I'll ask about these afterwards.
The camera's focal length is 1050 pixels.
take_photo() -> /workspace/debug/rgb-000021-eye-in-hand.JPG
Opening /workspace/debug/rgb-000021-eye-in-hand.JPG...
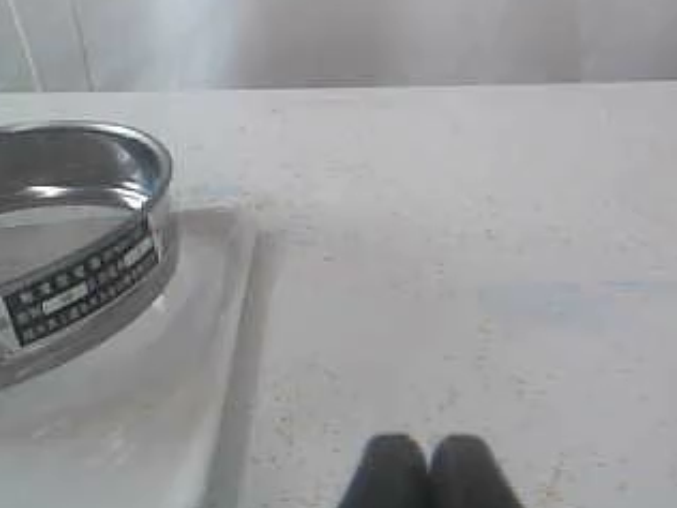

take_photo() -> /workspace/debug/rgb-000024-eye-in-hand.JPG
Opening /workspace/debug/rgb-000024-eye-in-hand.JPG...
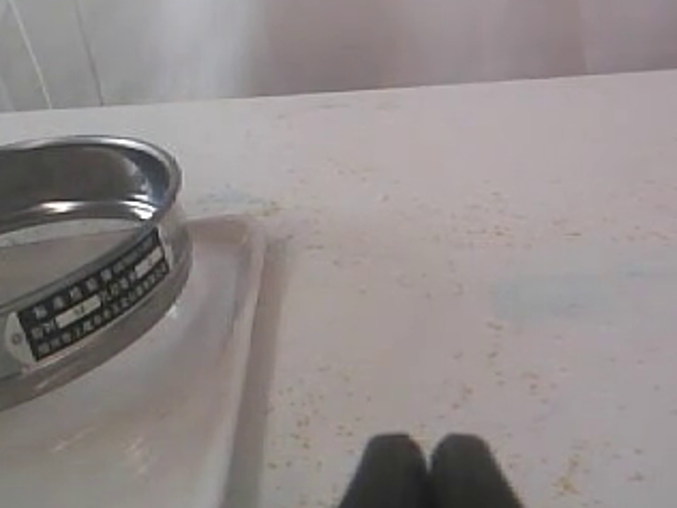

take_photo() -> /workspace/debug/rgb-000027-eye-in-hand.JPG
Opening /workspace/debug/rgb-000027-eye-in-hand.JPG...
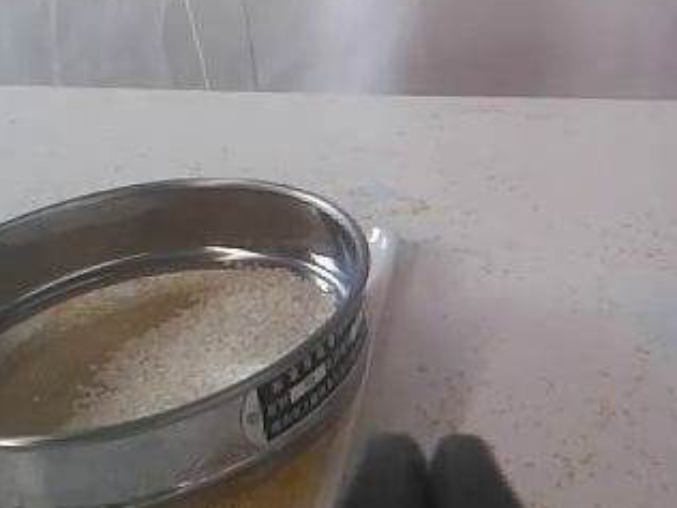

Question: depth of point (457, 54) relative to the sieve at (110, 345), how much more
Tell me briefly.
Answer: 0.304 m farther.

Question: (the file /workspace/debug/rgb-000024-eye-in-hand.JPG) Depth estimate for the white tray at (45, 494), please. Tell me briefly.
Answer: 0.425 m from the camera.

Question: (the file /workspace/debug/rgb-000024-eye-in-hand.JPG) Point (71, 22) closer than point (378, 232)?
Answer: no

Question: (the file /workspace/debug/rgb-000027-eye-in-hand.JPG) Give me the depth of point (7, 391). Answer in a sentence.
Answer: That's 0.483 m.

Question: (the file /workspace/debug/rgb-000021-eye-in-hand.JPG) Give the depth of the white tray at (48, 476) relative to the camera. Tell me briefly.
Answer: 0.422 m from the camera.

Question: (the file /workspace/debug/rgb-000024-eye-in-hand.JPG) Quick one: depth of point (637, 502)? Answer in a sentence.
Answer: I'd estimate 0.365 m.

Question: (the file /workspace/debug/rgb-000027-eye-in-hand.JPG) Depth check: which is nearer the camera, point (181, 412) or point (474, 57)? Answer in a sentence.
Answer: Point (181, 412) is the nearer one.

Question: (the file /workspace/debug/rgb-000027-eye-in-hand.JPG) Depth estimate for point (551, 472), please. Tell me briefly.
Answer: Depth: 0.399 m.

